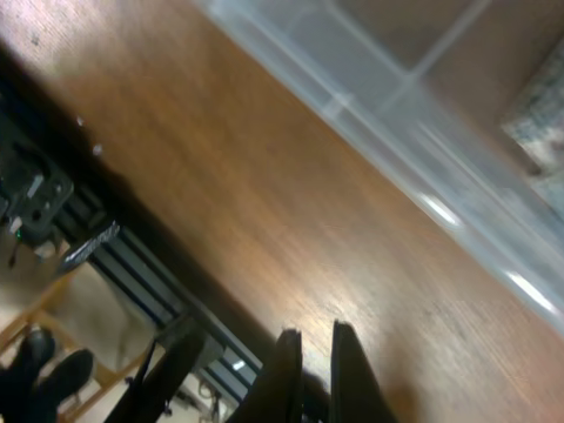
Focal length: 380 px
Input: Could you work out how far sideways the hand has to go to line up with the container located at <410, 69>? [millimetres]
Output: The left/right displacement of the container located at <410, 69> relative to the tool tip is 64 millimetres right.
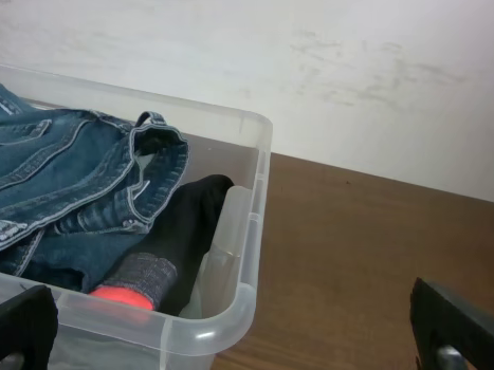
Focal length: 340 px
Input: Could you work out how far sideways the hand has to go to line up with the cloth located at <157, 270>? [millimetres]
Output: The left/right displacement of the cloth located at <157, 270> relative to the tool tip is 39 millimetres left.
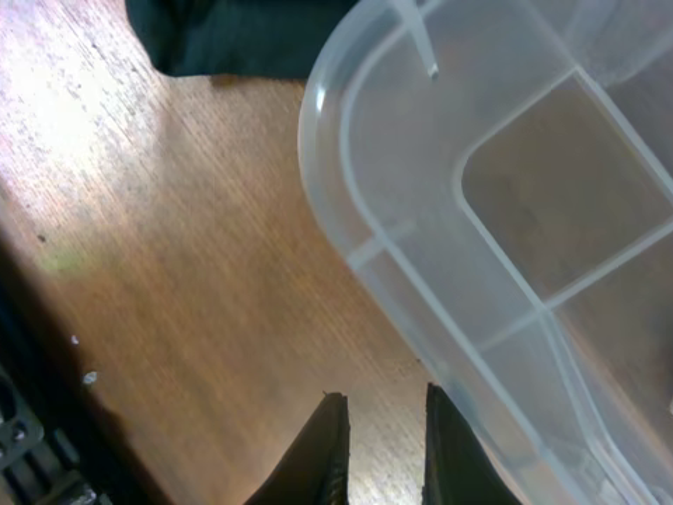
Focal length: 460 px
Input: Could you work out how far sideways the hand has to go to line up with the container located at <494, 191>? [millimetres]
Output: The left/right displacement of the container located at <494, 191> relative to the tool tip is 55 millimetres right.
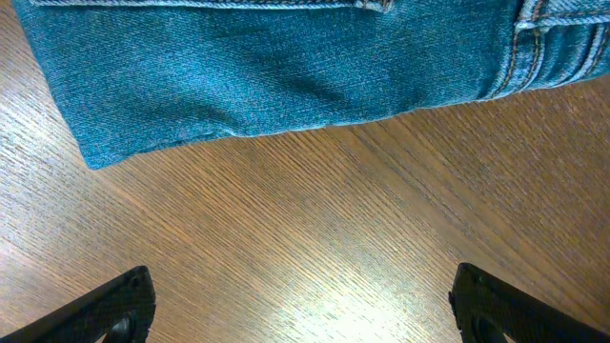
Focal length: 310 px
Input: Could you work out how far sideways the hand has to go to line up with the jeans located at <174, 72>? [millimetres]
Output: The left/right displacement of the jeans located at <174, 72> relative to the tool tip is 47 millimetres left.
